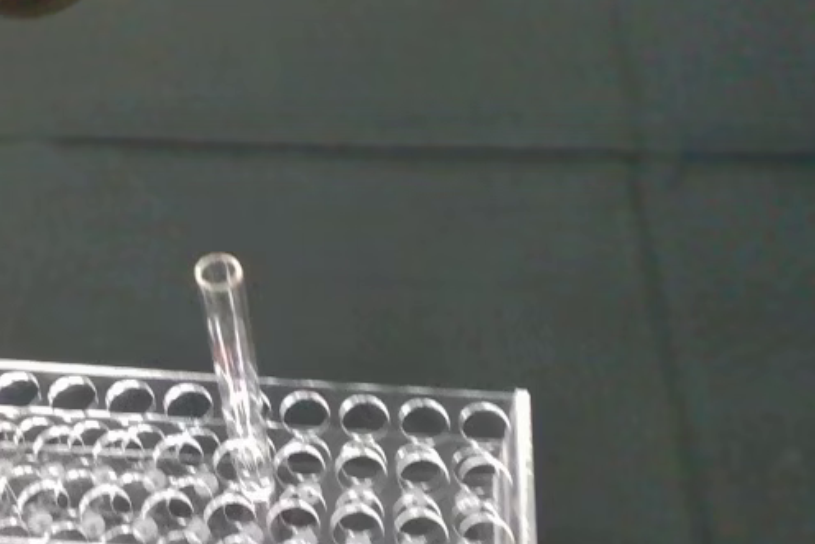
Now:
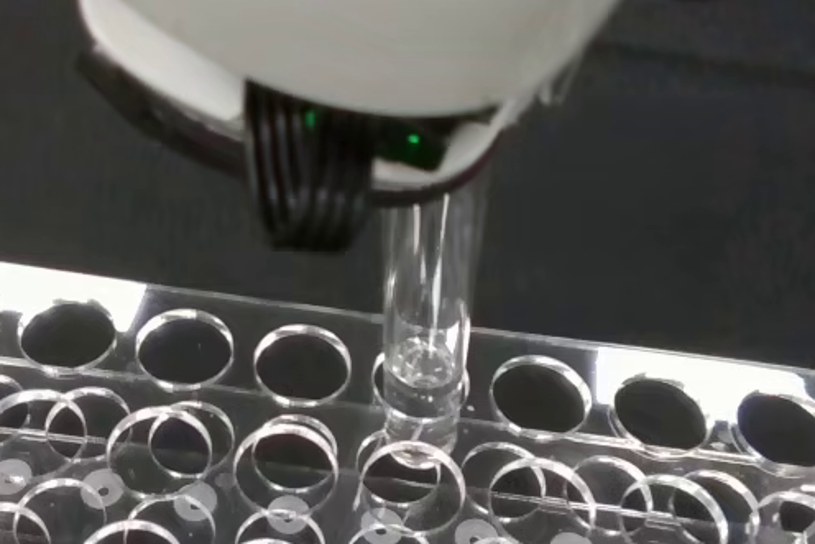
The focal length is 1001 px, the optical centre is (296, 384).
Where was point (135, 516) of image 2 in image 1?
[117, 491]
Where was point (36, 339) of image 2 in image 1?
[60, 401]
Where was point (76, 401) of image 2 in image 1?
[78, 431]
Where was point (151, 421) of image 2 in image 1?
[121, 438]
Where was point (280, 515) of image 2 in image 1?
[196, 481]
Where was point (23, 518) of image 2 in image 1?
[56, 498]
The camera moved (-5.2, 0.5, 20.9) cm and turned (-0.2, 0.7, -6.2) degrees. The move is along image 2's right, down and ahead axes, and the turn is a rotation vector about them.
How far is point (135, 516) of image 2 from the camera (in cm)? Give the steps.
In image 1: (117, 491)
Lens distortion: small
With the camera's turn undone = (117, 491) rotated by (0.2, -0.7, 6.2) degrees = (94, 467)
Parallax in y = 467 − 516 = -49 px
Pixels from centre = 467 − 384 = 83 px
Depth = (focal length × move down − pixels from centre × move ahead) / parallax = (1001 × 0.5 − 83 × 20.9) / (-49) = (500.5 − 1734.7) / (-49) = -1234.2 / (-49) = 25.2 cm
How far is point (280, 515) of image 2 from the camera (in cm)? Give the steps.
In image 1: (196, 481)
Lens distortion: small
With the camera's turn undone = (196, 481) rotated by (0.2, -0.7, 6.2) degrees = (174, 466)
Parallax in x = 174 − 280 = -106 px
Pixels from centre = 174 − 296 = -122 px
Depth = (focal length × move right − pixels from centre × move ahead) / parallax = (1001 × (-5.2) − (-122) × 20.9) / (-106) = (-5205.2 − (-2549.8)) / (-106) = -2655.4 / (-106) = 25.1 cm
